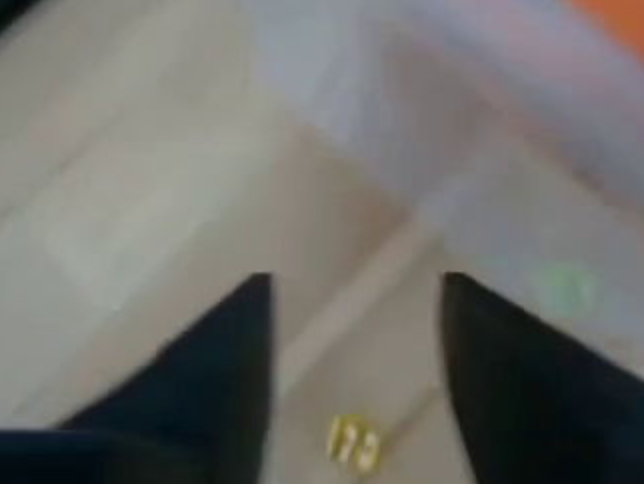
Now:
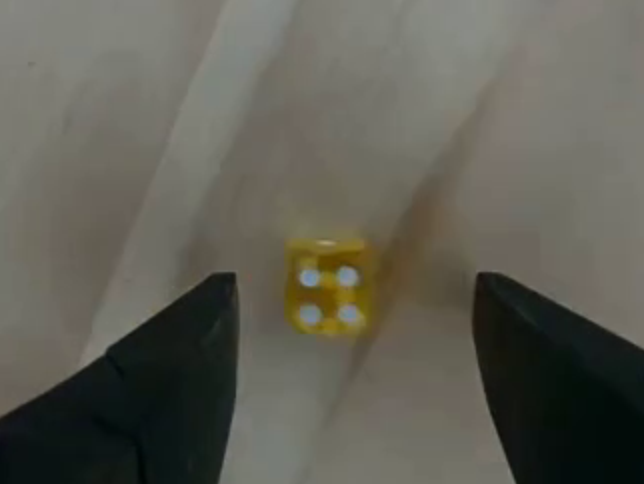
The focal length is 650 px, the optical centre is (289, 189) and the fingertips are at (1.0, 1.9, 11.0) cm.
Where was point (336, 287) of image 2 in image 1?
[359, 445]
